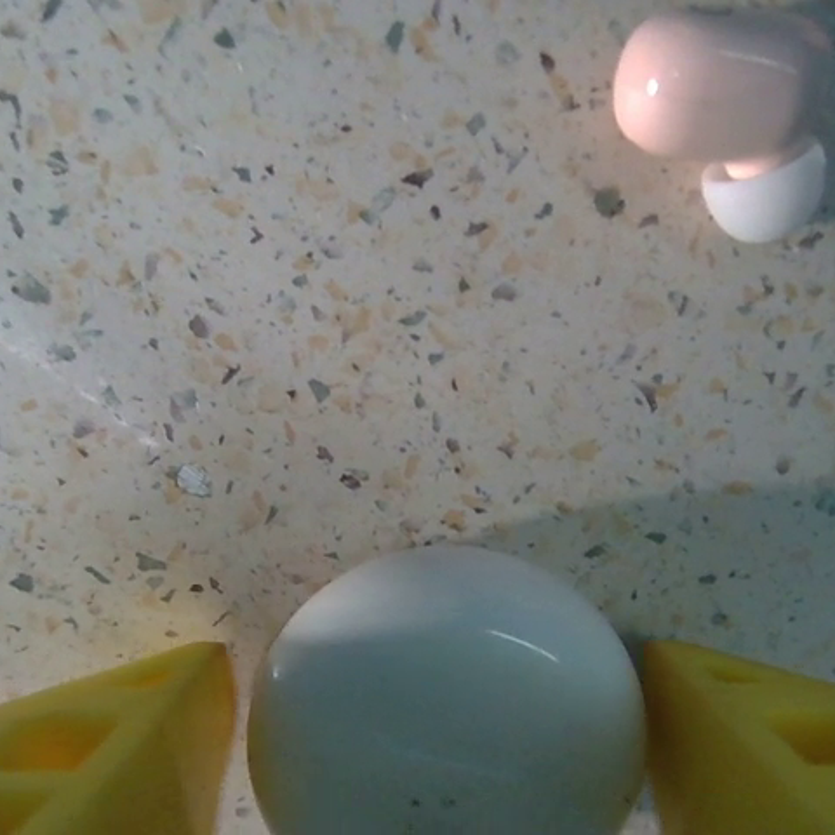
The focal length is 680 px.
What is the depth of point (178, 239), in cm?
8.1
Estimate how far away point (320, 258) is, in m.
0.082
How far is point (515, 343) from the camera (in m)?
0.085
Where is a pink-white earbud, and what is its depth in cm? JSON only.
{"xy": [721, 87], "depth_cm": 6.5}
